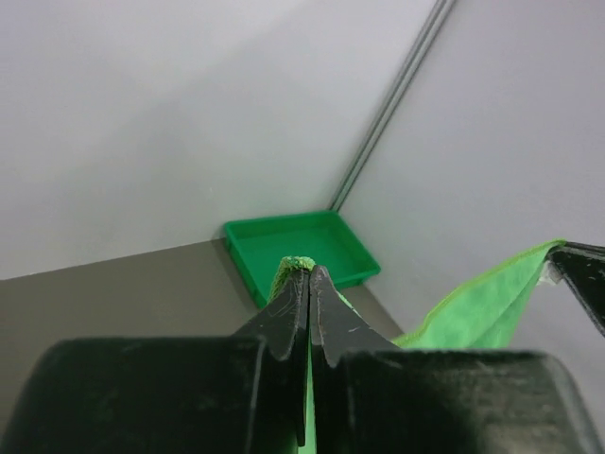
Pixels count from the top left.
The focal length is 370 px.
the depth at pixel (511, 172)? -> 750 mm.
the depth at pixel (21, 211)? -> 607 mm.
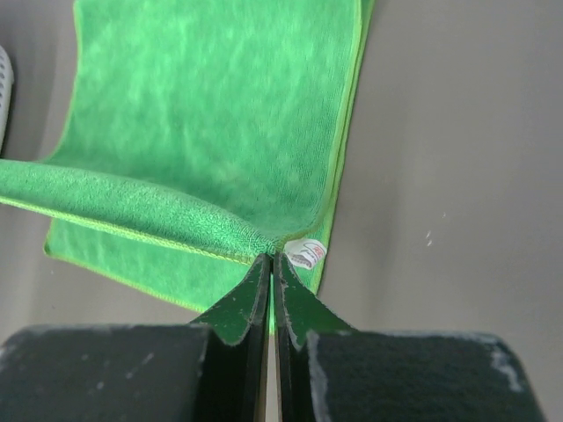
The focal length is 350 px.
the depth at pixel (347, 353)? -> 32 mm.
the depth at pixel (23, 306)? -> 375 mm.
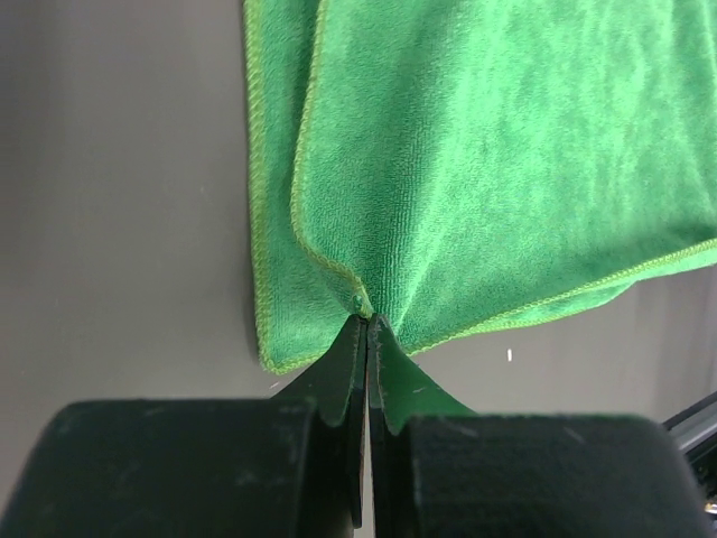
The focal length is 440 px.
the depth at pixel (103, 432)? -> 33 mm.
the depth at pixel (42, 396)? -> 143 mm.
